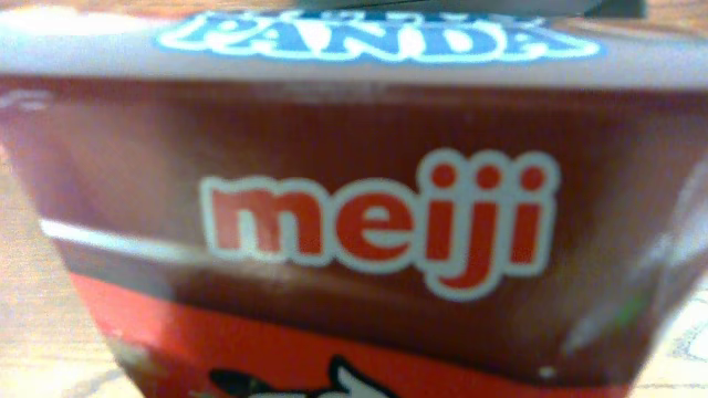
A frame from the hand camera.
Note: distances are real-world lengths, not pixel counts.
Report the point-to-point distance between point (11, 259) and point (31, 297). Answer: roughly 0.035 m
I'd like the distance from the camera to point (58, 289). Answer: 0.295 m.
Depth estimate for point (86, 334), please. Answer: That's 0.301 m.
